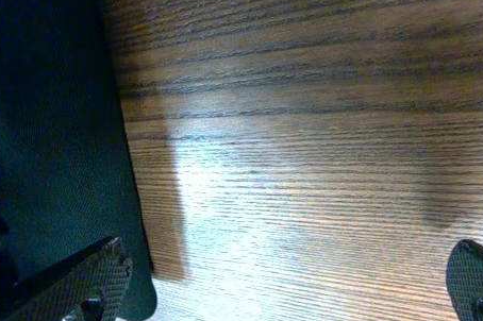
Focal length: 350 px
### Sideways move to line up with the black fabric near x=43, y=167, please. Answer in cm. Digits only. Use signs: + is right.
-10.2

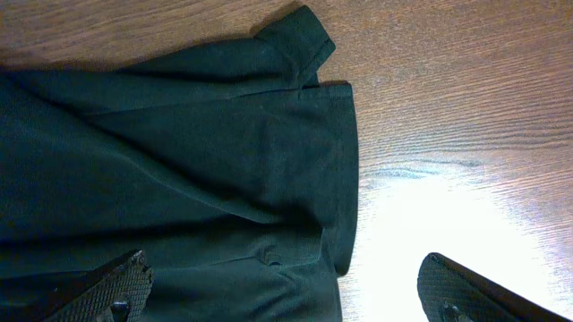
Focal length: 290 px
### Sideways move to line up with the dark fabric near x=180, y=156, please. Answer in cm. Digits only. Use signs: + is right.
-9.3

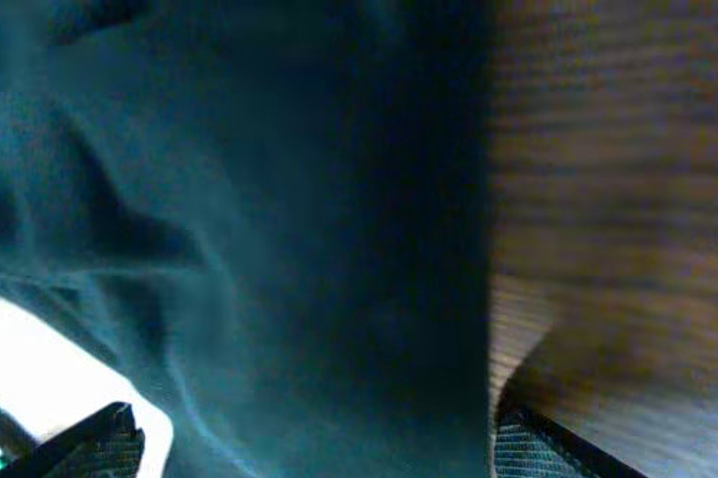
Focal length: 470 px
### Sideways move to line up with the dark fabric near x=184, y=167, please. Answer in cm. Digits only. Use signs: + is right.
-3.3

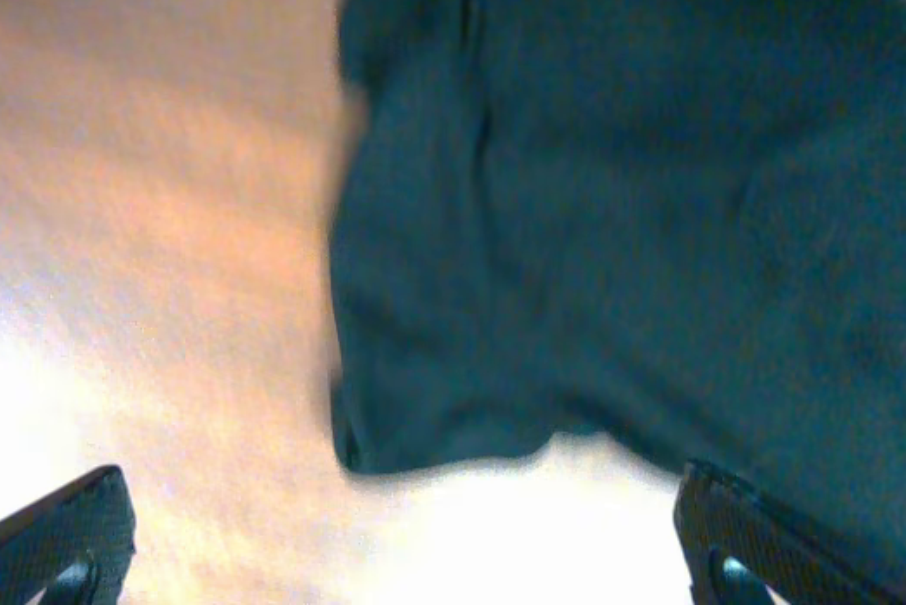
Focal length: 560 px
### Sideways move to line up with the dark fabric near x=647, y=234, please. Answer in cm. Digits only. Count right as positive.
14.6

